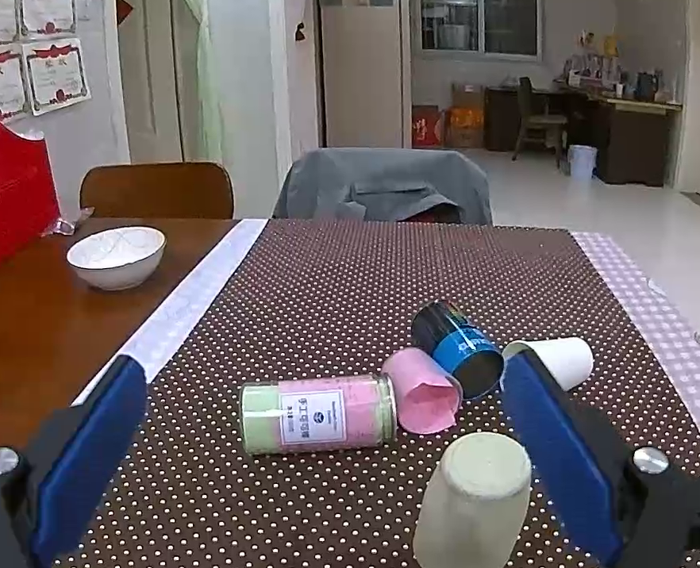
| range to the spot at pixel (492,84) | 4.86m |
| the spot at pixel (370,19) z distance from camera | 3.57m |
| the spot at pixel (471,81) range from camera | 4.89m |
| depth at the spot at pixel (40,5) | 1.01m |
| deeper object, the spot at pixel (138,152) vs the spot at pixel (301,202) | the spot at pixel (138,152) |
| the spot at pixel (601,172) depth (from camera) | 3.78m |
